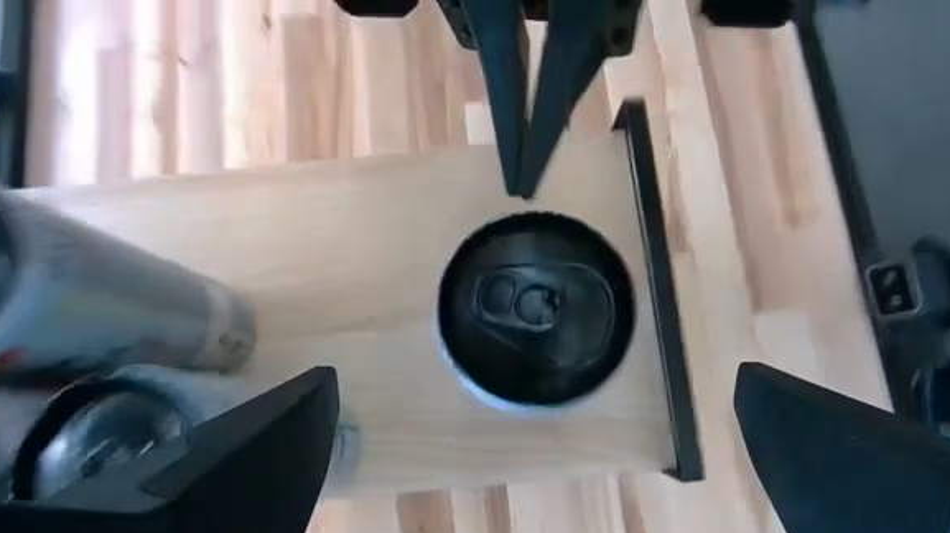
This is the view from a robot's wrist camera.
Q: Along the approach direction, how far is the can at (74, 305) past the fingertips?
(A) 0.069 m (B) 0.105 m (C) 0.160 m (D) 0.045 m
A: (A)
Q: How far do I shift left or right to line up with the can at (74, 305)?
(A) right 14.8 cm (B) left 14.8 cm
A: (B)
